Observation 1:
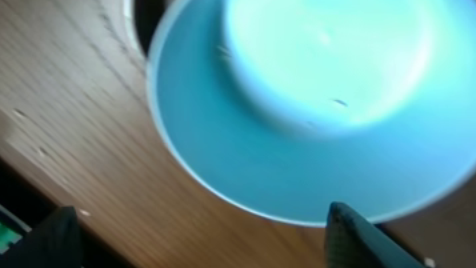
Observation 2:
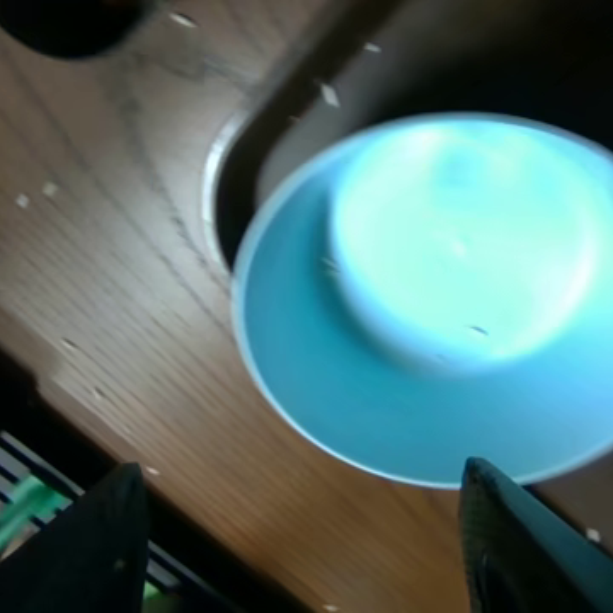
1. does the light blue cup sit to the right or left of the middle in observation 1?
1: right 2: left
1
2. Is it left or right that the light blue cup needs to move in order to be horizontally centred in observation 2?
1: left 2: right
1
